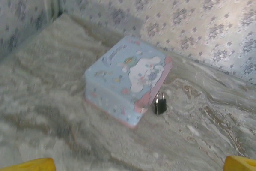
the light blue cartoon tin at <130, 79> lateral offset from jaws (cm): left: 1.5
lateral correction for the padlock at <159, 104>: right
